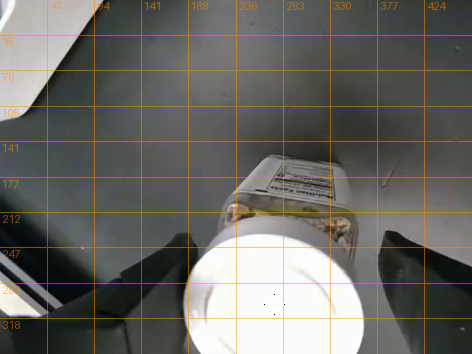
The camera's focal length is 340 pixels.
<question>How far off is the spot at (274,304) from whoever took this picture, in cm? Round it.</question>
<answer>8 cm</answer>
